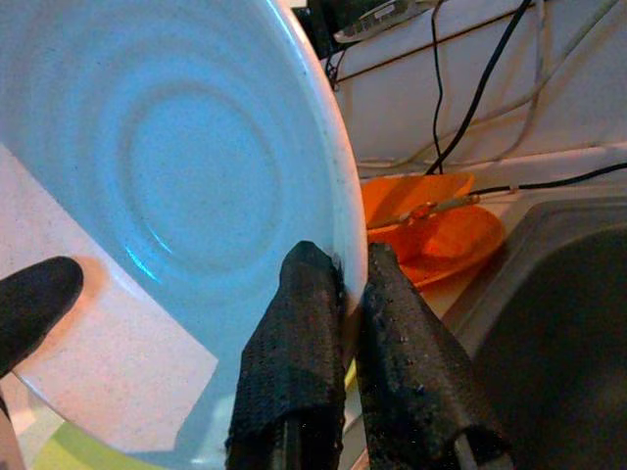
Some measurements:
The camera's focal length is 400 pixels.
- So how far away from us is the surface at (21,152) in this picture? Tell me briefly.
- Seen from the camera, the surface at (21,152) lies at a depth of 15.0 cm.
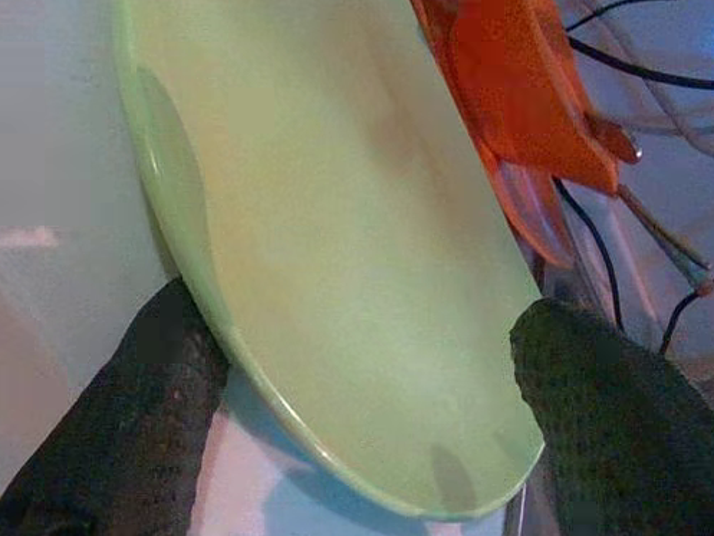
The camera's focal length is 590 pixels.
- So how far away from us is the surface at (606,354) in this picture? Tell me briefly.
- Seen from the camera, the surface at (606,354) lies at a depth of 8.0 cm.
